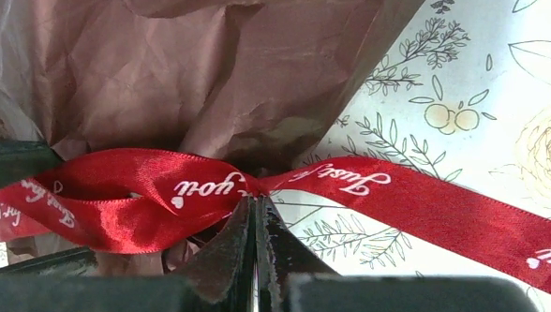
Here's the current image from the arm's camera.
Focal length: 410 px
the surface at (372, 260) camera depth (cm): 17.4
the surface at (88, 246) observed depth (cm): 14.5
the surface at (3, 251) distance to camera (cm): 25.1
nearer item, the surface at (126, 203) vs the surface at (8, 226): surface at (126, 203)
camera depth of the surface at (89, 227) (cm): 14.0
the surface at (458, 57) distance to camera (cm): 15.3
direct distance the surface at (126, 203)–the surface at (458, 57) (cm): 13.1
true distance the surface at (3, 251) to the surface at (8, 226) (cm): 10.9
